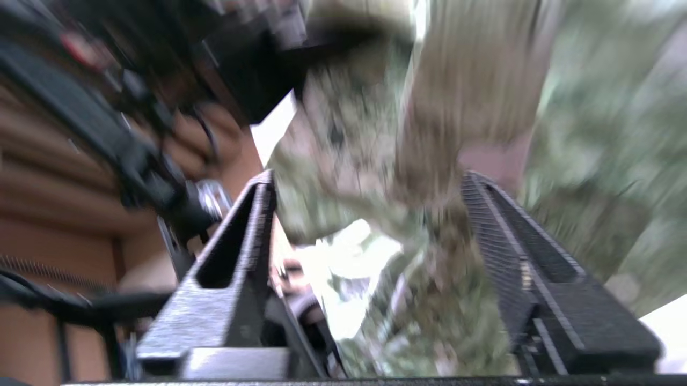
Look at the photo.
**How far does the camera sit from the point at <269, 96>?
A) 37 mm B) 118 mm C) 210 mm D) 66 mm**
C

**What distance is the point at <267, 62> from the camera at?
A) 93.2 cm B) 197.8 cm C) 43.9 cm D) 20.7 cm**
D

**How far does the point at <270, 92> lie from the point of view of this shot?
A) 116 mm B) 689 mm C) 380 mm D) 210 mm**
D

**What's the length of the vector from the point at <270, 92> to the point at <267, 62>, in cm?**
1.7 cm.

